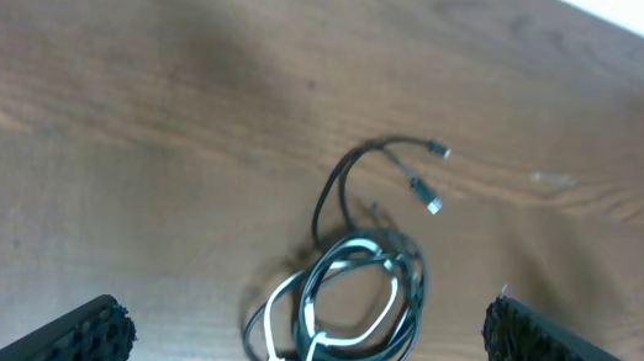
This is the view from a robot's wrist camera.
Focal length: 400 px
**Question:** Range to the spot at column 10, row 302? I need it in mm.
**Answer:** 273

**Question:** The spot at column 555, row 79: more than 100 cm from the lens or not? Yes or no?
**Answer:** no

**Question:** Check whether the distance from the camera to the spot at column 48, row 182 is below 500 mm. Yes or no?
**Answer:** yes

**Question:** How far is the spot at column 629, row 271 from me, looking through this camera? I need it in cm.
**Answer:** 57.5

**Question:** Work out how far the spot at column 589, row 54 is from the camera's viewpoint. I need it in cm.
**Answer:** 64.5

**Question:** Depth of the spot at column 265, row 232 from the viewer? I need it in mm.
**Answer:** 363

